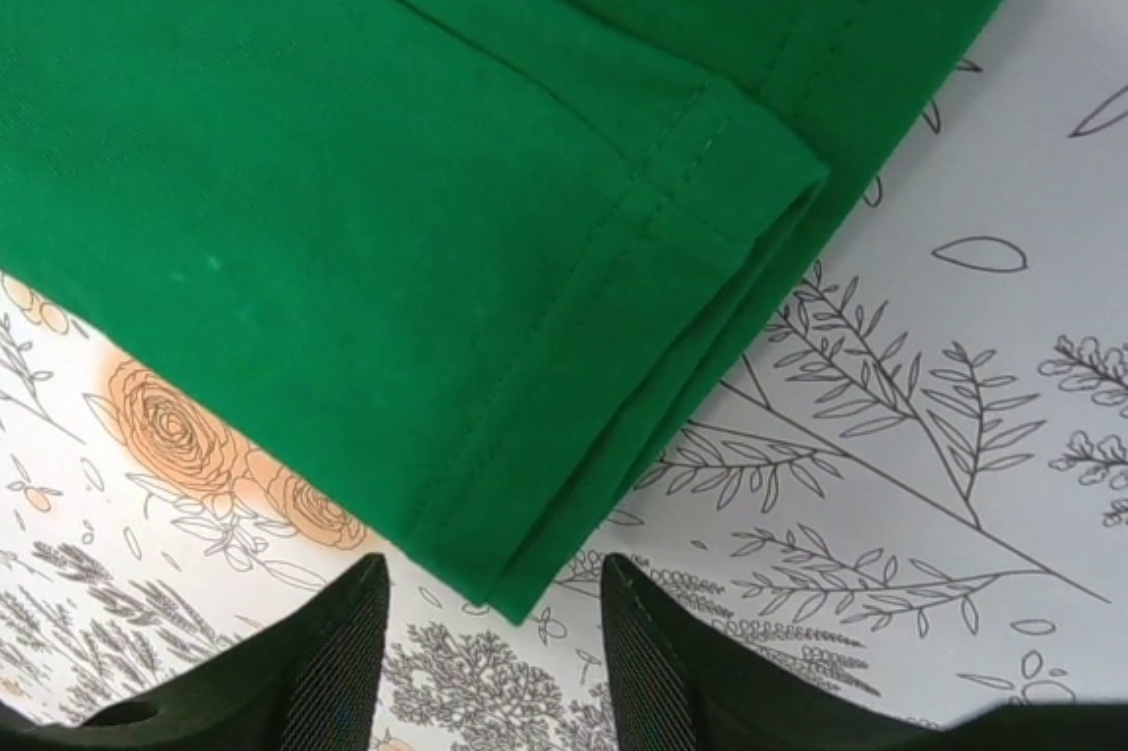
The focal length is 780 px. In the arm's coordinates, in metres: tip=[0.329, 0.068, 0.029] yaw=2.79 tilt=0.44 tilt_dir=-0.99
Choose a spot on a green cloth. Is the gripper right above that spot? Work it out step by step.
Green cloth: at (452, 240)
Where the gripper would land: (507, 544)
Gap right in the picture ~ -0.012 m
Gap up in the picture ~ 0.059 m
Picture right, in the arm's axes = (cos(yaw), sin(yaw)) = (cos(2.79), sin(2.79)) = (-0.939, 0.344)
Picture up, in the arm's axes = (-sin(yaw), cos(yaw)) = (-0.344, -0.939)
Move = gap right * picture right + gap up * picture up = -0.012 * (-0.939, 0.344) + 0.059 * (-0.344, -0.939) = (-0.009, -0.060) m
Goal = tip + move = (0.329, 0.068) + (-0.009, -0.060) = (0.320, 0.008) m
Distance to move = sqrt((-0.009)**2 + (-0.060)**2) = 0.061 m
Lined up (within 0.02 m)? 0.061 >= 0.02, so no
